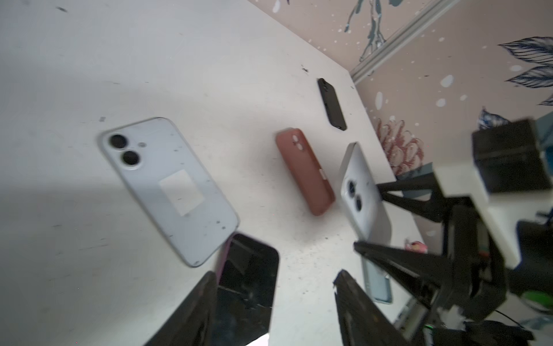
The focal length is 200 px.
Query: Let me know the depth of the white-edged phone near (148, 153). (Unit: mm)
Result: 195mm
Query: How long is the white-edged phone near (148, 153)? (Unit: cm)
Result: 14.6cm
